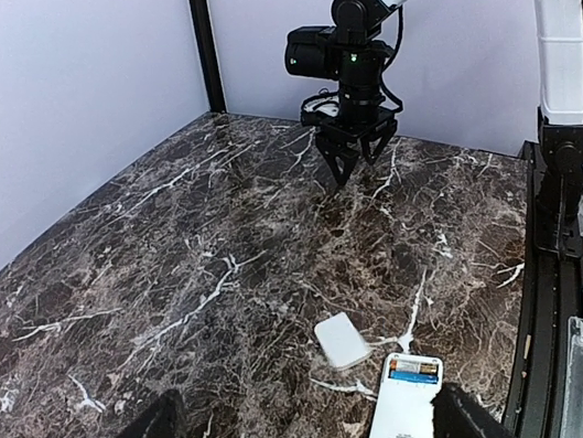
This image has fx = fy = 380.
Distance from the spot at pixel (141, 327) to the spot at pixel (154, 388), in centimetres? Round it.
9 centimetres or so.
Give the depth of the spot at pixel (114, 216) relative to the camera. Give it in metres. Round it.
Estimated at 0.58 metres.
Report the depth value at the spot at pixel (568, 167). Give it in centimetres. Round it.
I'd say 37 centimetres.
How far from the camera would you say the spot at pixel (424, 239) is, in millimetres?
About 455 millimetres from the camera.
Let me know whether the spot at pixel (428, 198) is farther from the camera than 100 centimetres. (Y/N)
N
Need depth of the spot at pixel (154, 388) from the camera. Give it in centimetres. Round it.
That's 33 centimetres.
